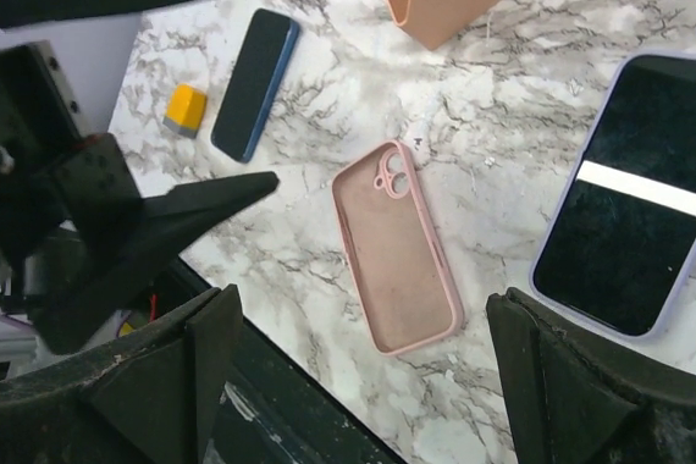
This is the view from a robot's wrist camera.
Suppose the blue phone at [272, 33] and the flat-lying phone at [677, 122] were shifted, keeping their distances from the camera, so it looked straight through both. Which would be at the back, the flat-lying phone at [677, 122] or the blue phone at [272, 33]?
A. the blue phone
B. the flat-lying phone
A

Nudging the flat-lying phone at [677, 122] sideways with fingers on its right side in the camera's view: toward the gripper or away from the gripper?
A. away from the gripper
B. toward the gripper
B

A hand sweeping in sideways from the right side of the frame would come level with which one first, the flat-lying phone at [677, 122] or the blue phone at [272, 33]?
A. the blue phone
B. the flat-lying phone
B

